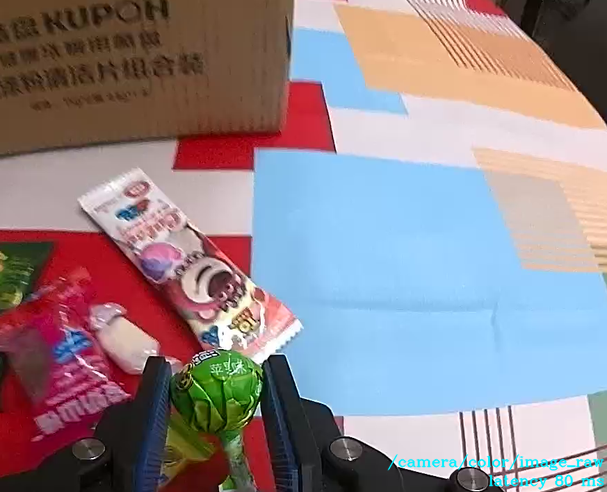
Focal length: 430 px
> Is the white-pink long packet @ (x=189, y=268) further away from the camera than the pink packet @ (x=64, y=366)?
yes
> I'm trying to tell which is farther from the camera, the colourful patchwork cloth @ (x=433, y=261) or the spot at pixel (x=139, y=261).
The colourful patchwork cloth @ (x=433, y=261).
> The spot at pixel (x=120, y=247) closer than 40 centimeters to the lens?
yes
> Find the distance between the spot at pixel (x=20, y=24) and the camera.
That's 16.3 centimeters.
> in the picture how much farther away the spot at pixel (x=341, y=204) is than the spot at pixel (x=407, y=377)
Roughly 5.7 centimeters.
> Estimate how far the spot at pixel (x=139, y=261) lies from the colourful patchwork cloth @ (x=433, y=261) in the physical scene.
Straight line: 14.6 centimeters.
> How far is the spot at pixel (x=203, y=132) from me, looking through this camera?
Around 25.1 centimeters.
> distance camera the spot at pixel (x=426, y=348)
18.6 centimeters or so.
